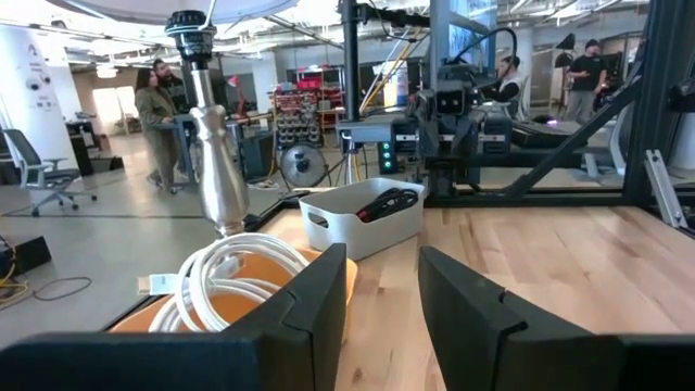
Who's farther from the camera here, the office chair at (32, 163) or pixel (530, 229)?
That would be the office chair at (32, 163).
